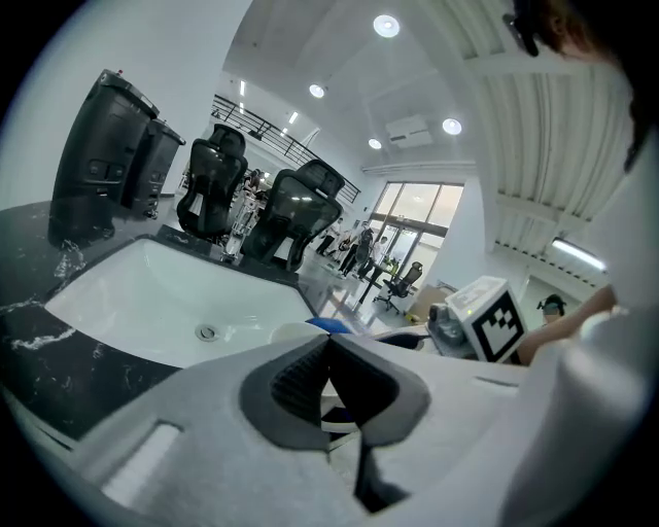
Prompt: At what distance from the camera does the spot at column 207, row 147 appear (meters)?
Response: 0.74

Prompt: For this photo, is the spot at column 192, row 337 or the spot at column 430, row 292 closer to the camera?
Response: spot at column 192, row 337

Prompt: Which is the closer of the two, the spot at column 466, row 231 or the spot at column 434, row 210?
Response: spot at column 466, row 231

